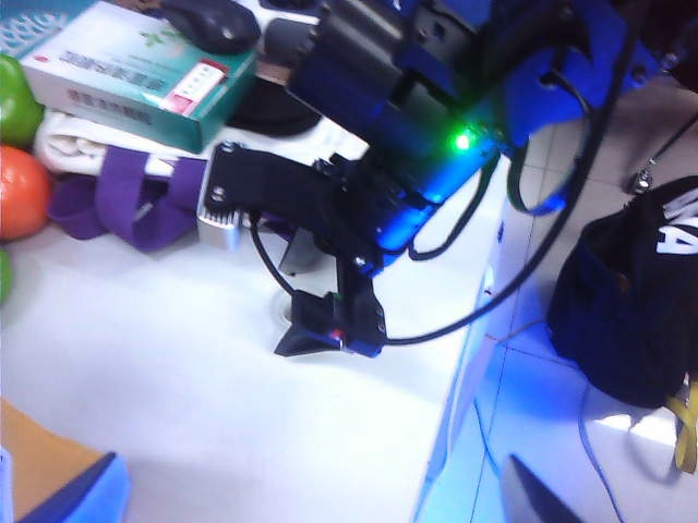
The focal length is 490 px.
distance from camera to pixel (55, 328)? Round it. about 39 centimeters
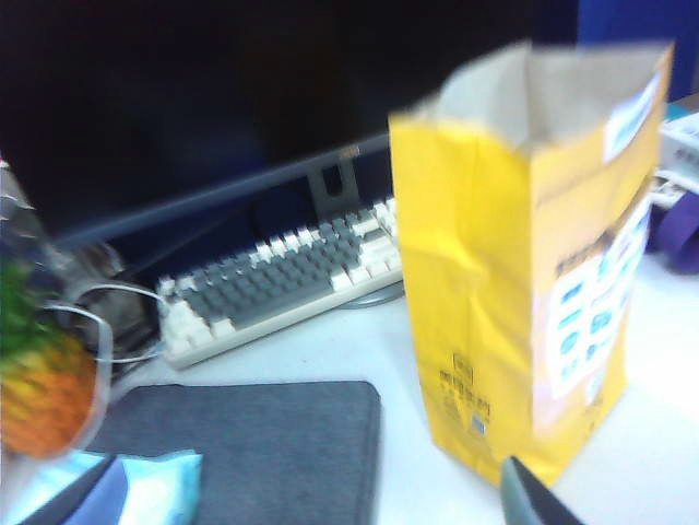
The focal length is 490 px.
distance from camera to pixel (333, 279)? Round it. about 59 centimeters
